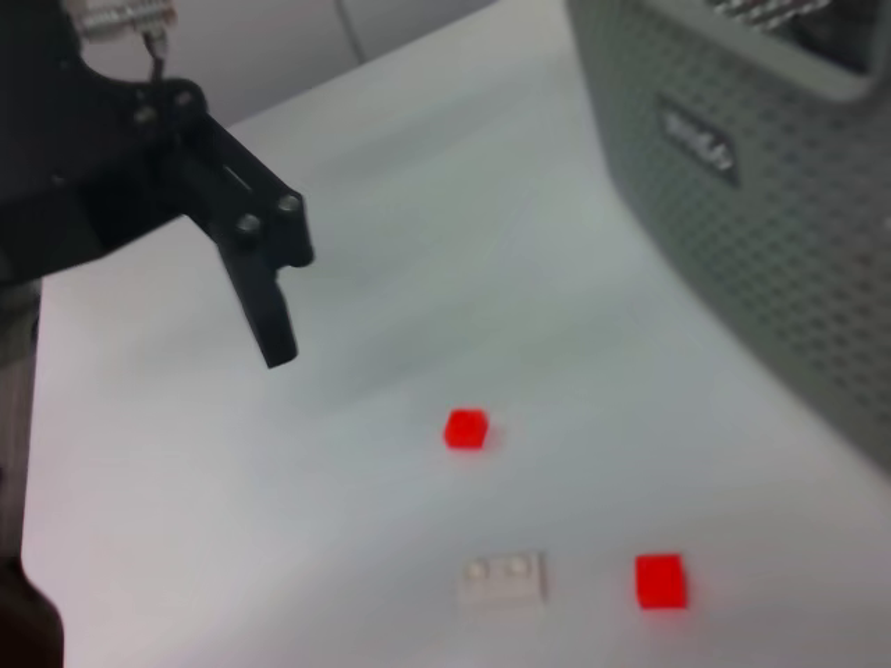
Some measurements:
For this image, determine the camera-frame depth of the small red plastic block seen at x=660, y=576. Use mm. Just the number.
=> 293
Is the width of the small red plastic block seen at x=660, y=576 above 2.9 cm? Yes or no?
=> No
